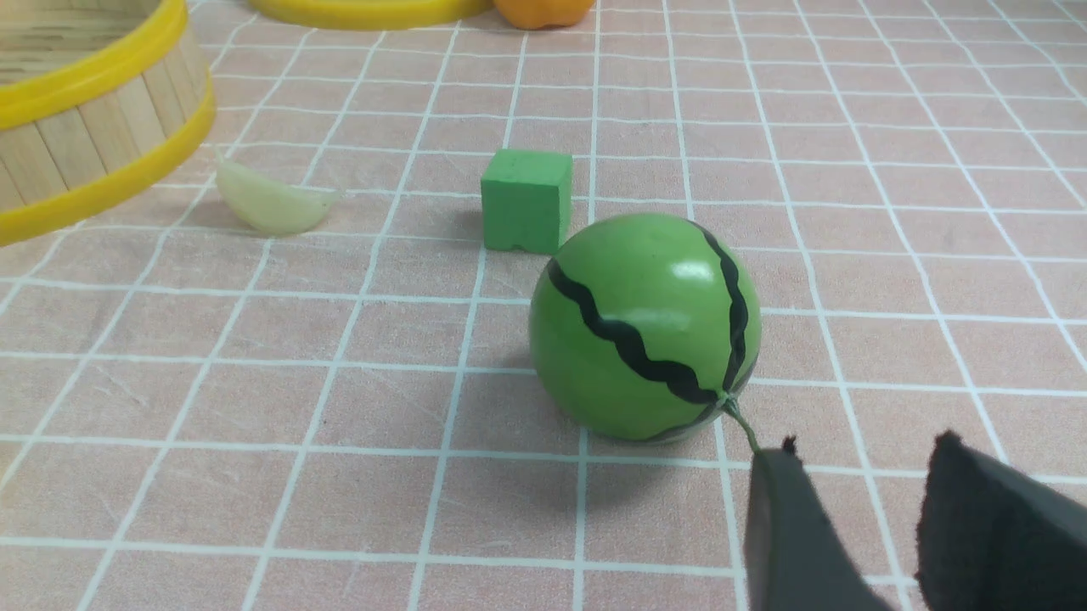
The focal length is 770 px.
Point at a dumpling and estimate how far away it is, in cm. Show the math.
Pixel: (272, 204)
Endpoints: (261, 232), (277, 181)
Apparent size = sqrt((277 - 261)^2 + (232 - 181)^2) = 53 px
Physical size ≈ 2.5 cm
Depth = focal length * physical size / apparent size = 770 * 2.5 / 53 = 36.3 cm
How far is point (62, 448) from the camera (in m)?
0.269
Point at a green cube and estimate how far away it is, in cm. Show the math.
Pixel: (526, 199)
Endpoints: (522, 249), (529, 151)
Apparent size = sqrt((529 - 522)^2 + (249 - 151)^2) = 98 px
Physical size ≈ 4.4 cm
Depth = focal length * physical size / apparent size = 770 * 4.4 / 98 = 34.6 cm
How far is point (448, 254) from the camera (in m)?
0.349
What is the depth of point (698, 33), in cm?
53.1
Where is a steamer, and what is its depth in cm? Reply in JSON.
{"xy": [86, 77], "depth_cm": 34.0}
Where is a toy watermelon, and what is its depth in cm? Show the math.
Pixel: (645, 326)
Endpoints: (530, 335), (760, 319)
Apparent size = sqrt((760 - 530)^2 + (335 - 319)^2) = 231 px
Physical size ≈ 7.2 cm
Depth = focal length * physical size / apparent size = 770 * 7.2 / 231 = 24.0 cm
